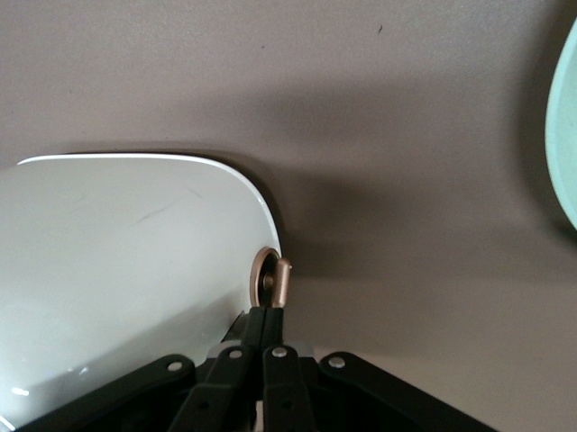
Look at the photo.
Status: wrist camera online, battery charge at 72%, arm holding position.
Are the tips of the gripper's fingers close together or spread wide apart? Close together
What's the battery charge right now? 72%
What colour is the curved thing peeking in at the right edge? Pale mint green
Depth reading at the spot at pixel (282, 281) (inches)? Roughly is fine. 8
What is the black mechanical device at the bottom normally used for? Gripping and picking up objects
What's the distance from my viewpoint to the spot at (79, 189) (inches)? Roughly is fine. 7
